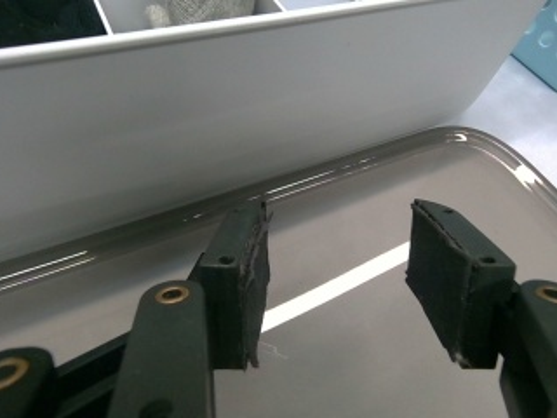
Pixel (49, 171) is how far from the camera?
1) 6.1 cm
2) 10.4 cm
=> 2)
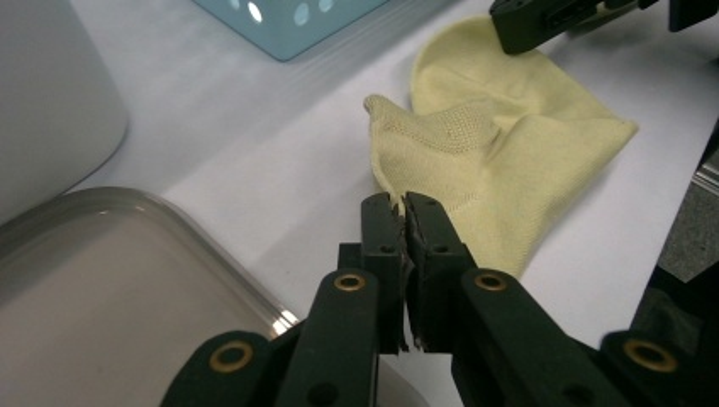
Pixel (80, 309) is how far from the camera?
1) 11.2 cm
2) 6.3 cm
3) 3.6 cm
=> 1)
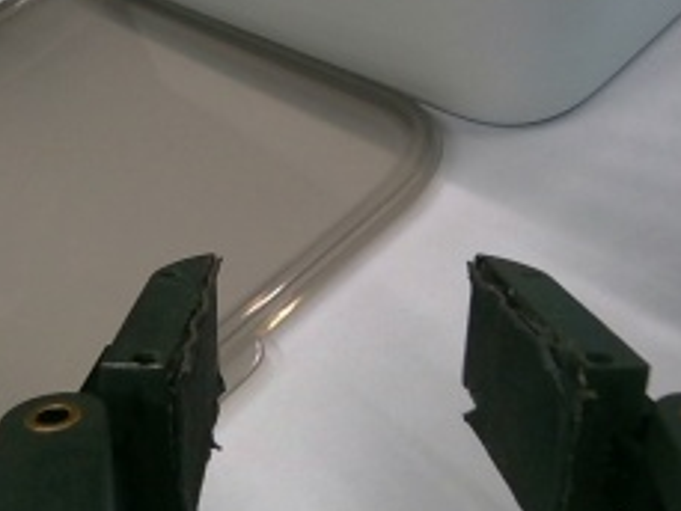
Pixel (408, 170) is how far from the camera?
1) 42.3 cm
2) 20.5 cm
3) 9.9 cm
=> 2)
